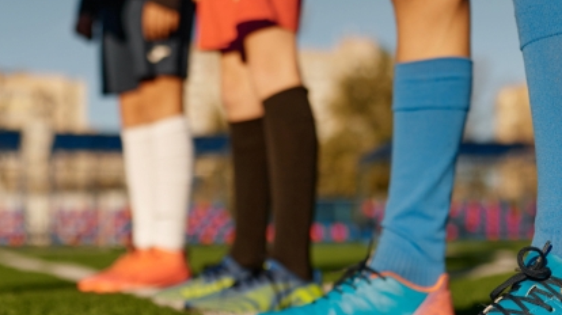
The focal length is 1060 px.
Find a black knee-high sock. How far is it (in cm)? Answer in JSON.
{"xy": [292, 175], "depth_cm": 149.1}
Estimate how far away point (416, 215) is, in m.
1.25
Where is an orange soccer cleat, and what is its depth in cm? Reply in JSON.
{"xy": [140, 273], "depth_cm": 199.9}
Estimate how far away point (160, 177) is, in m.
2.08
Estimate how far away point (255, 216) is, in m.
1.71
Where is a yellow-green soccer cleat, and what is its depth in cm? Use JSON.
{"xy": [261, 292], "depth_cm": 141.6}
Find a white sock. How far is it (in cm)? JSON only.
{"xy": [171, 181], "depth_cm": 208.1}
